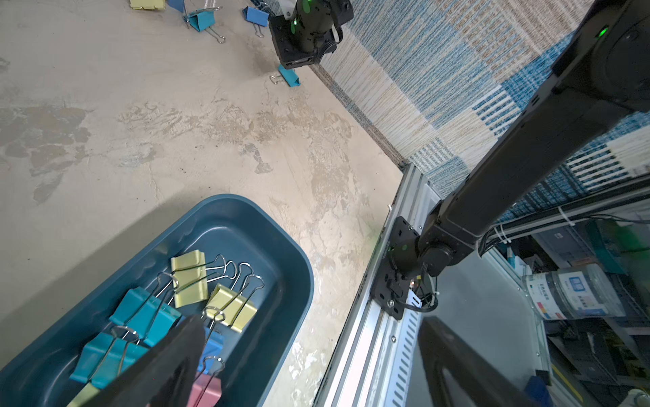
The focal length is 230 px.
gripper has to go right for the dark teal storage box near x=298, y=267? Nope.
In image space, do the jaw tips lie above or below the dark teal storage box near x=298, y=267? The jaw tips appear below the dark teal storage box near x=298, y=267 in the photo.
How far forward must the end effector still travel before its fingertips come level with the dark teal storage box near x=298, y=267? Still 0.159 m.
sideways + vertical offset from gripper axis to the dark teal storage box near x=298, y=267 The gripper should go 0.020 m left and 0.118 m down.
